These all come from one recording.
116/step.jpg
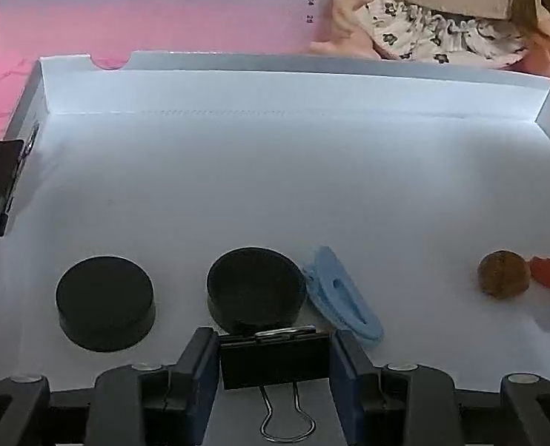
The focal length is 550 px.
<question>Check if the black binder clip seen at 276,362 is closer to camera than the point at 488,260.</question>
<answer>Yep.</answer>
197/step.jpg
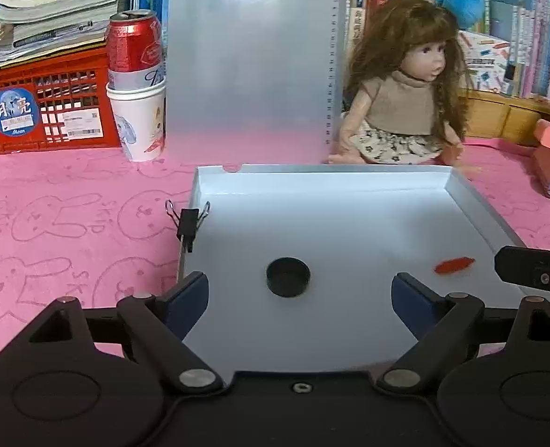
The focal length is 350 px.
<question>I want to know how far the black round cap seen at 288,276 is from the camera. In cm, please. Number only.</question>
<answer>26.9</answer>
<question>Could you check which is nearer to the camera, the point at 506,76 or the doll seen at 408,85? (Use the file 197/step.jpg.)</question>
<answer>doll seen at 408,85</answer>
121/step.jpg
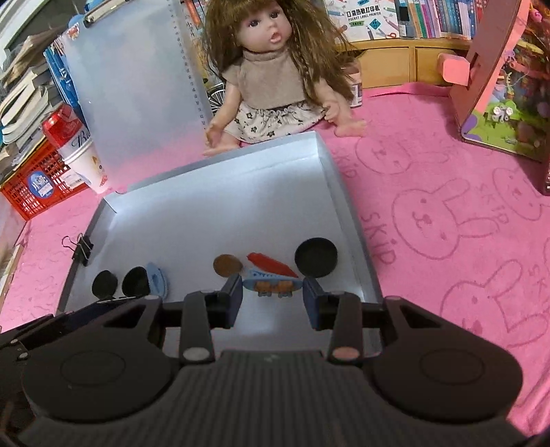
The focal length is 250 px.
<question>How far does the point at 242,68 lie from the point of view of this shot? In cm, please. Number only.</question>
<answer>29.2</answer>
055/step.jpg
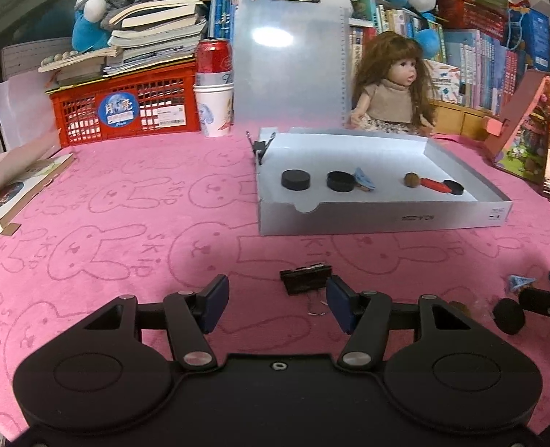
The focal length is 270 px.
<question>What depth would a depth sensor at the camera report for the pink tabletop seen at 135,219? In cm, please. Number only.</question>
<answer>25.4</answer>
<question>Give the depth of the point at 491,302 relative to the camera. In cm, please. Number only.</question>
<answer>16.5</answer>
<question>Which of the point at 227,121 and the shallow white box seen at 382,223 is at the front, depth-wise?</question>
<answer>shallow white box seen at 382,223</answer>
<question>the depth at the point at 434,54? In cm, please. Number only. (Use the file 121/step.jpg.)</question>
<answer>30.0</answer>
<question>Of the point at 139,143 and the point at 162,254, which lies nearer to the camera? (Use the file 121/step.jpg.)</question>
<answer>point at 162,254</answer>
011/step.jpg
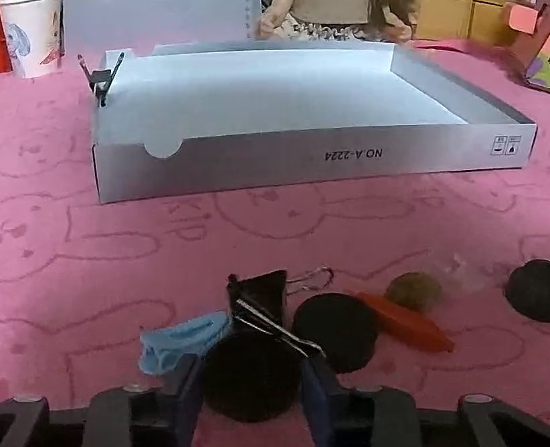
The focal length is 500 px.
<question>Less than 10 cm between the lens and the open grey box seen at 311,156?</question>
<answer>Nope.</answer>
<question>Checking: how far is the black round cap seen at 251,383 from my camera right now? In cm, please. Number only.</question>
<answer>15.6</answer>
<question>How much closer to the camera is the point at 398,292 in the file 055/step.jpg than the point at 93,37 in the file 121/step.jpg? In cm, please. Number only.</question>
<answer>7.0</answer>
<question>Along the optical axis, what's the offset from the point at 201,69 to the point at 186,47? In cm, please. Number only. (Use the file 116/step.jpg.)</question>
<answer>7.0</answer>
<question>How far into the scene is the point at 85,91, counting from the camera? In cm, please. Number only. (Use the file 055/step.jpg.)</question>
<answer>43.5</answer>
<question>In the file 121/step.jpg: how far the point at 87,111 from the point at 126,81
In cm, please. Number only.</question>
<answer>10.0</answer>
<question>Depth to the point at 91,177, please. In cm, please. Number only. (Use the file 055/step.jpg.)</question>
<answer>34.2</answer>
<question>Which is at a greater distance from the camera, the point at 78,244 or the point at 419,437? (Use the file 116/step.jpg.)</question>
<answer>point at 78,244</answer>
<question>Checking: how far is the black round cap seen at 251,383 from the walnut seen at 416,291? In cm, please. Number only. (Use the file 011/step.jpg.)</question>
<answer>8.4</answer>
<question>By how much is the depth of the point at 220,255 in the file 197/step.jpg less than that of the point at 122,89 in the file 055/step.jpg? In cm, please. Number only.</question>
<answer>15.9</answer>
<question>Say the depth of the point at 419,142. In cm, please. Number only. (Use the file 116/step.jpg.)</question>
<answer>28.2</answer>
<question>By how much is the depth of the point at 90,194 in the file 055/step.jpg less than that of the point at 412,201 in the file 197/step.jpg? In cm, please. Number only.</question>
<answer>7.4</answer>
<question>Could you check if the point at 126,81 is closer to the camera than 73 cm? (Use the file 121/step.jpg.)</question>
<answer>Yep.</answer>
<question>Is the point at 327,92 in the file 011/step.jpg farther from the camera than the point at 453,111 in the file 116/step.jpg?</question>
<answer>Yep.</answer>
